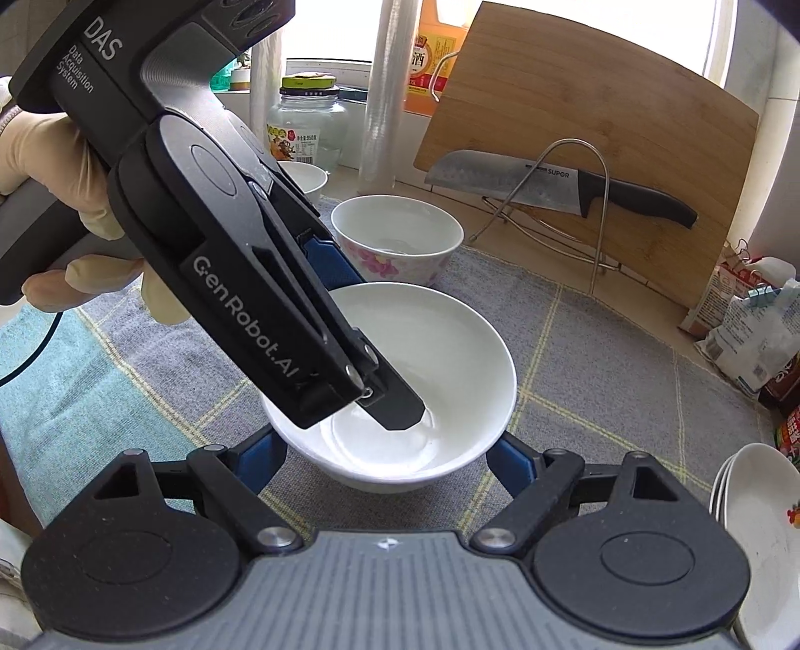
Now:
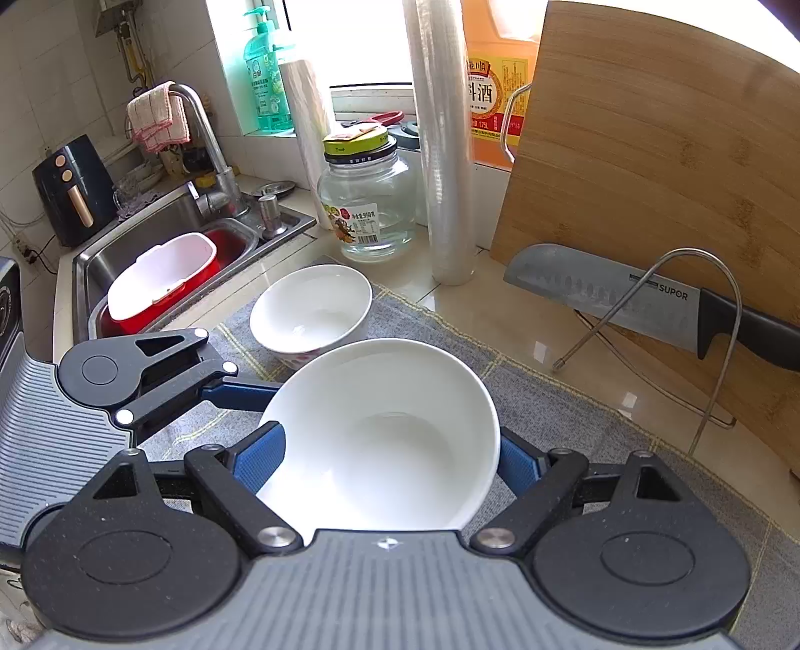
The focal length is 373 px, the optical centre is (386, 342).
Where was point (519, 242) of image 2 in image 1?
[439, 153]
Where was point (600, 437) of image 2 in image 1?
[513, 286]
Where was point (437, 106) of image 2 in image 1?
[391, 55]
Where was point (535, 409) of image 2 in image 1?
[461, 258]
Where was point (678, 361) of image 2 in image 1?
[566, 224]
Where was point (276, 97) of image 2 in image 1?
hidden
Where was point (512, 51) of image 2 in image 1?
[446, 31]
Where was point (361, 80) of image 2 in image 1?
[295, 55]
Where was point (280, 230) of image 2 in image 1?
hidden
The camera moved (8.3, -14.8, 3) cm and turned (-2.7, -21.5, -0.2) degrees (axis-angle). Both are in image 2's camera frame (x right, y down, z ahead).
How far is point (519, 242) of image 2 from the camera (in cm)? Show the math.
Same point in image 1: (439, 153)
Lens distortion: too large to triangulate
Depth by eye ≈ 29.5 cm
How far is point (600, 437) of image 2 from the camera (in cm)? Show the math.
Same point in image 1: (513, 286)
Lens distortion: too large to triangulate
Depth by eye ≈ 24.4 cm
